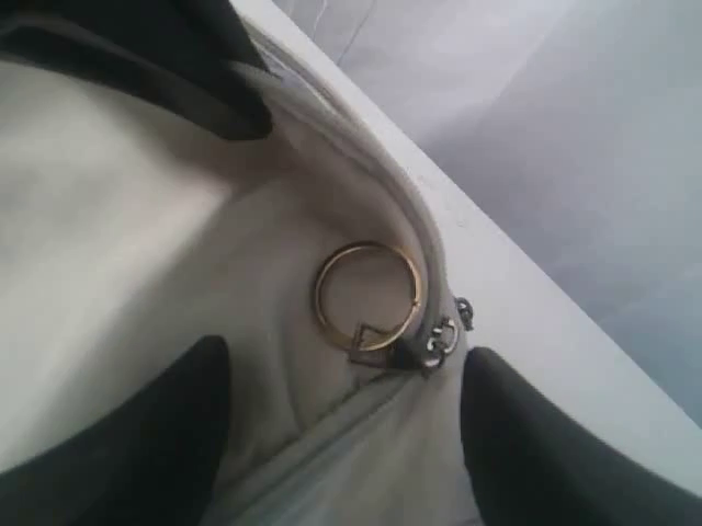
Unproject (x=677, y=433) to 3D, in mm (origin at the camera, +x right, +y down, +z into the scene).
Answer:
(274, 164, 458)

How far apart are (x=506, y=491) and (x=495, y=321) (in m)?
0.359

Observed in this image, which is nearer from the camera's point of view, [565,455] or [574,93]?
[565,455]

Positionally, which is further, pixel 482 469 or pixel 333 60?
pixel 333 60

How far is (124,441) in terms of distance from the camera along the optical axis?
0.249 feet

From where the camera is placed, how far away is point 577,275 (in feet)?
1.819

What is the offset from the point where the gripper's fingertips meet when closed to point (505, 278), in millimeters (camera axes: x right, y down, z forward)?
(135, 4, 351)

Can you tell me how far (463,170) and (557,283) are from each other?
155 millimetres

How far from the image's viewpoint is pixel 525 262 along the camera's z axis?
492 millimetres

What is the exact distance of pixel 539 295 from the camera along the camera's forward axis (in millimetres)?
477

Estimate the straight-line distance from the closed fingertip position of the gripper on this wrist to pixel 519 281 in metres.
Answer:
0.386

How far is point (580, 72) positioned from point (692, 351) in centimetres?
29.4

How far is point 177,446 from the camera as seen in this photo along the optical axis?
86 millimetres

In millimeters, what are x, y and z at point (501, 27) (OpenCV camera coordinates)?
(131, -182, 471)

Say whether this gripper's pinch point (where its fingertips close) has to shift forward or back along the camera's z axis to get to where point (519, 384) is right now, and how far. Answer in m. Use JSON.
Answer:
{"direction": "back", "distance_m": 0.022}

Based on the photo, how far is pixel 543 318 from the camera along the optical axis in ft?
1.523

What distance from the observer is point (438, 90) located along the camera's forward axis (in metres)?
0.541

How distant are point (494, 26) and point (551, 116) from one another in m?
0.094

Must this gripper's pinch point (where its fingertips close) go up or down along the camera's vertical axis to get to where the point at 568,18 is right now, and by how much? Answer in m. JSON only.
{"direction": "up", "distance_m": 0.207}

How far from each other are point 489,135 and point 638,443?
0.296 metres

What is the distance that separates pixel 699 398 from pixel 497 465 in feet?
1.782

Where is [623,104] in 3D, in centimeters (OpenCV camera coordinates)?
(22.2, -10.8, 44.4)

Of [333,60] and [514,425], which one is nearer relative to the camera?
[514,425]

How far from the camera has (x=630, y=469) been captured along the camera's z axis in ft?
0.247

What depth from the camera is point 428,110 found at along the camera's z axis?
55.9 centimetres

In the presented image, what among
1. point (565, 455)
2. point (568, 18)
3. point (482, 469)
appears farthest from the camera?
point (568, 18)

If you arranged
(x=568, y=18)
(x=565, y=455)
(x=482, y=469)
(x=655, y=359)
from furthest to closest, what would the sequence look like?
(x=655, y=359) → (x=568, y=18) → (x=482, y=469) → (x=565, y=455)
